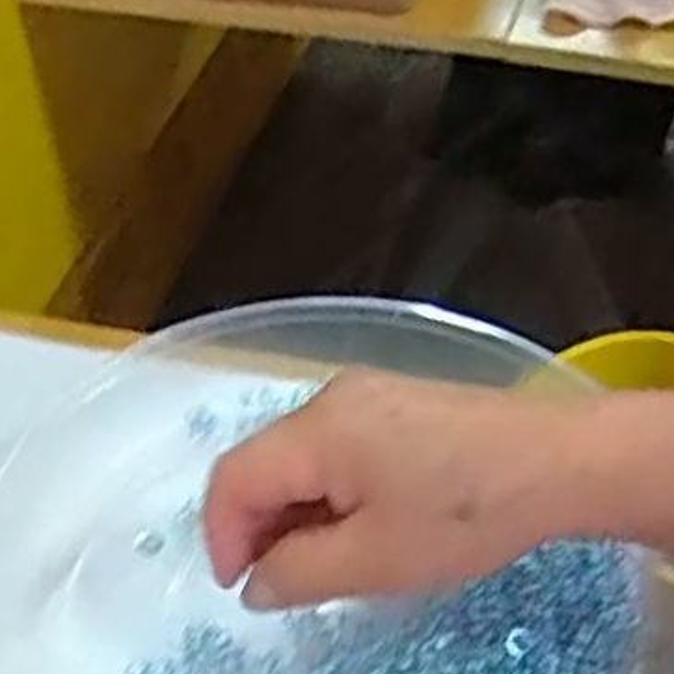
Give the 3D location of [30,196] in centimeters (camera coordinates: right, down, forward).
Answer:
(-21.8, -9.9, 84.6)

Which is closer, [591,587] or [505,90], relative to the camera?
[591,587]

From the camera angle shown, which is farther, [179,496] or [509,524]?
[179,496]

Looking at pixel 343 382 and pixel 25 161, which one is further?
pixel 25 161

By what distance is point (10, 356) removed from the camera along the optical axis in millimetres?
490

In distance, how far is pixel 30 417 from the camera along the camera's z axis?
1.531 feet

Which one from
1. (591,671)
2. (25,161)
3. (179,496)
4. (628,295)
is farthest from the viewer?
(628,295)

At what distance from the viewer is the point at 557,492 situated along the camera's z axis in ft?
1.076

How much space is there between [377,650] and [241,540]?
0.210 feet

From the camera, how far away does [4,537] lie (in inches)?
17.00

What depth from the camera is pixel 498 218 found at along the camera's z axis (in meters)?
0.968

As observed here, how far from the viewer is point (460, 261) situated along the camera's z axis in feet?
3.353

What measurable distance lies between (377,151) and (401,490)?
2.109 ft

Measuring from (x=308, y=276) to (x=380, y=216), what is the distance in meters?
0.100

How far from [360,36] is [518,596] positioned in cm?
40.5

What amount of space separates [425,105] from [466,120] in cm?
3.2

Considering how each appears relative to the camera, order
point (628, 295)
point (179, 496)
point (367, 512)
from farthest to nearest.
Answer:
point (628, 295)
point (179, 496)
point (367, 512)

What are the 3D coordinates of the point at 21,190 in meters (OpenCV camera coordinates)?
(-0.223, -0.103, 0.841)

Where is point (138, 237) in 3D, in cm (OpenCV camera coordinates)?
(-20.1, -10.0, 120.4)

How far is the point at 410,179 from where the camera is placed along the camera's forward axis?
958 millimetres

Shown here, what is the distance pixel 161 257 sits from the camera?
121.8cm

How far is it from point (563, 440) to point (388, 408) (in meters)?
0.050

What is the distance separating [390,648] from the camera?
0.377 meters
